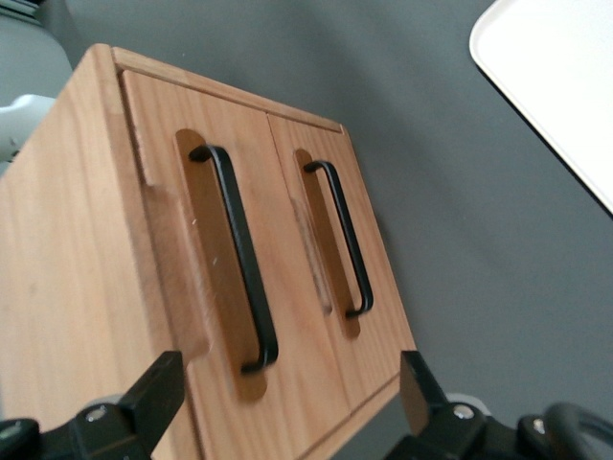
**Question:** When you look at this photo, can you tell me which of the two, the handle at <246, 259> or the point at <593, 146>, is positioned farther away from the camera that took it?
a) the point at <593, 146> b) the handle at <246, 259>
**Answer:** a

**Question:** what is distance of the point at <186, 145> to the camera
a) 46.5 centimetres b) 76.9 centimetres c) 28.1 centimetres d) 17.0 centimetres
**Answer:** c

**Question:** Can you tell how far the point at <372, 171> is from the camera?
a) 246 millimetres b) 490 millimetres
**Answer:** b

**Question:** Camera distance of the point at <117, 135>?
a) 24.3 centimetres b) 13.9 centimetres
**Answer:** a

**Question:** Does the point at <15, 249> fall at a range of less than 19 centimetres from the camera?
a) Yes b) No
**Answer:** b

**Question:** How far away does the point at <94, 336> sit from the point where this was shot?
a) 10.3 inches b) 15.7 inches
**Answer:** a

